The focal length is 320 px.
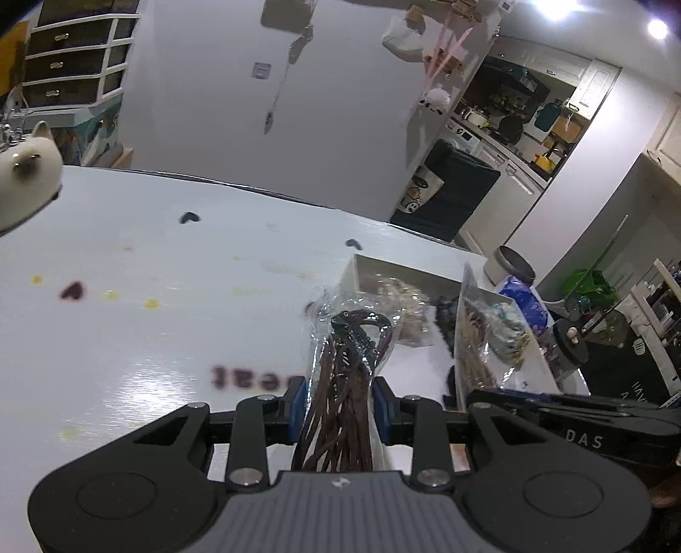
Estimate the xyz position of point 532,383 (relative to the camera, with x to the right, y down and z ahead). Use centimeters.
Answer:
(31.0, 11.6, 43.3)

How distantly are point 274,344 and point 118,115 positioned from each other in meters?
1.098

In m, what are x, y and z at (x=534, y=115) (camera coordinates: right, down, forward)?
(1.814, -1.819, 2.125)

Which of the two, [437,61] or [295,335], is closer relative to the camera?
[295,335]

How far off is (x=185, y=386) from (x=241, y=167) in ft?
3.288

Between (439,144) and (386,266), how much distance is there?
998mm

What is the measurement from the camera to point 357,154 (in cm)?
106.8

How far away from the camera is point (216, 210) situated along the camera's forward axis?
0.437 metres

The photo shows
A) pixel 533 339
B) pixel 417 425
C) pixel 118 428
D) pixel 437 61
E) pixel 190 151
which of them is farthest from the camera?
pixel 190 151

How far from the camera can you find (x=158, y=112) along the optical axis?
803 mm

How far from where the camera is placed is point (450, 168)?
1.188 m

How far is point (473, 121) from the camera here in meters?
2.366

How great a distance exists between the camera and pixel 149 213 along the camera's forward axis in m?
0.378

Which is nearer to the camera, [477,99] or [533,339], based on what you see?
[533,339]

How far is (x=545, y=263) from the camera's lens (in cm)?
160.8

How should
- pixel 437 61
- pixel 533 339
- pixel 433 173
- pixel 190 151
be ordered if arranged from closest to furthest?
pixel 533 339
pixel 437 61
pixel 190 151
pixel 433 173

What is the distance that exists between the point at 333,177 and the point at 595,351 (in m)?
1.593

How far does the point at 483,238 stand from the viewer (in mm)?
2182

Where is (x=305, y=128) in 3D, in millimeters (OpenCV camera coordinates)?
(-118, -631, 966)

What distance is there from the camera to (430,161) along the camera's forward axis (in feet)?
3.882

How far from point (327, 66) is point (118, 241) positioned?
0.877 metres

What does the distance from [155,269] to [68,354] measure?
147 mm

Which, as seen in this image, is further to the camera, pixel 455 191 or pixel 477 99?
pixel 477 99
